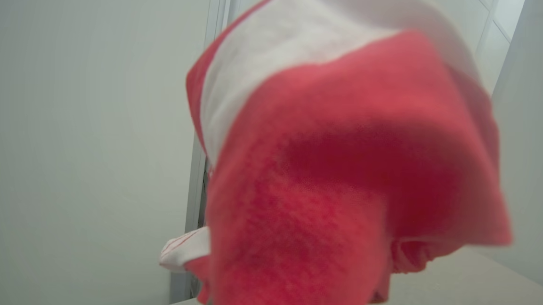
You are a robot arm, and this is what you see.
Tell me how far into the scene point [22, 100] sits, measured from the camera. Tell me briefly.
Looking through the camera, point [22, 100] is about 346 millimetres away.

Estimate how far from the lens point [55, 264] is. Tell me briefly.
The estimated depth of point [55, 264] from the camera is 449 millimetres.

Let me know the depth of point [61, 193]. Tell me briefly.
Looking through the camera, point [61, 193] is about 415 millimetres away.

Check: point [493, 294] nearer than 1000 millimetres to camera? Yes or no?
yes

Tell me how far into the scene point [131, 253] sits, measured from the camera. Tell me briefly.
Point [131, 253] has a depth from the camera of 517 millimetres.

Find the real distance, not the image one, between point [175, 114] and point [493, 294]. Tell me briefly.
The distance separating point [175, 114] and point [493, 294] is roughly 739 millimetres.

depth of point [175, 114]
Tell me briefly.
Looking through the camera, point [175, 114] is about 462 millimetres away.

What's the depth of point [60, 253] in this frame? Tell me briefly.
The z-distance from the camera to point [60, 253] is 447 millimetres.

